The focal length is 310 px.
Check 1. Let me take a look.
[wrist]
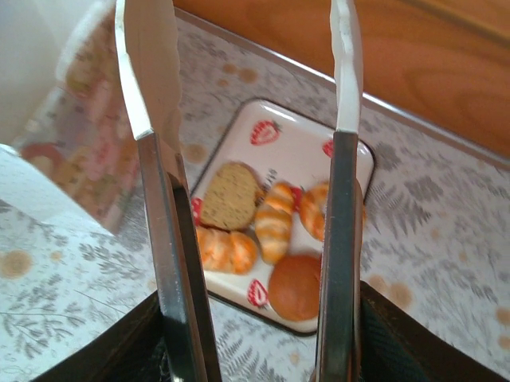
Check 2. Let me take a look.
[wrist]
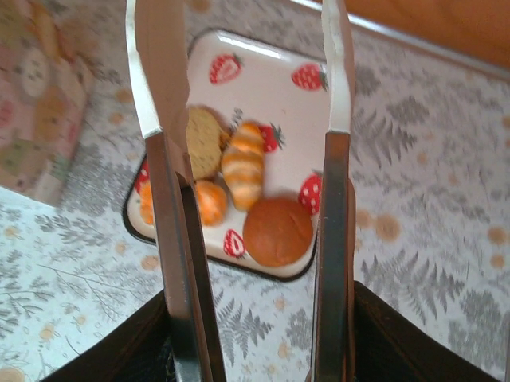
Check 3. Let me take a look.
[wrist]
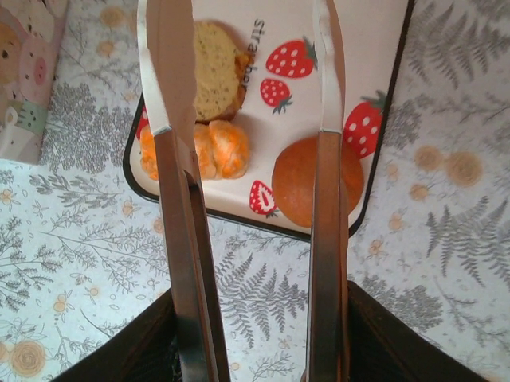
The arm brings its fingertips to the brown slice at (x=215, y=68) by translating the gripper 4.7 centimetres left, 4.3 centimetres up and 28.5 centimetres forward.
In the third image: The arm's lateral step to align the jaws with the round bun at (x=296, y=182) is 3.5 centimetres right.
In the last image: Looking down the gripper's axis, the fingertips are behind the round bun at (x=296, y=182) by 19.8 centimetres.
